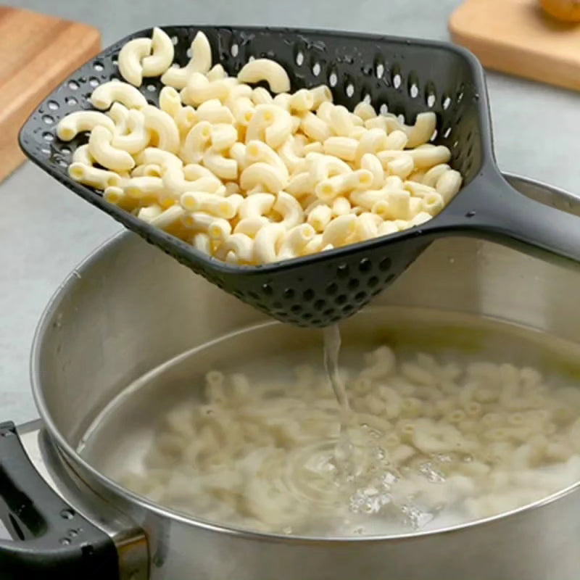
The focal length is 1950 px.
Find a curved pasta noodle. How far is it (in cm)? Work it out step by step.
Pixel: (82, 124)
Endpoints: (56, 129), (110, 118)
Size in the image = sqrt((110 - 56)^2 + (129 - 118)^2) = 55 px
Physical size: about 1.8 cm
Distance from the camera = focal length * physical size / size in the image = 1950 * 1.8 / 55 = 63.8 cm
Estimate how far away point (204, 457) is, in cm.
68.0
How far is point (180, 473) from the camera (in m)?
0.674
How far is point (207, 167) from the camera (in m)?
0.633
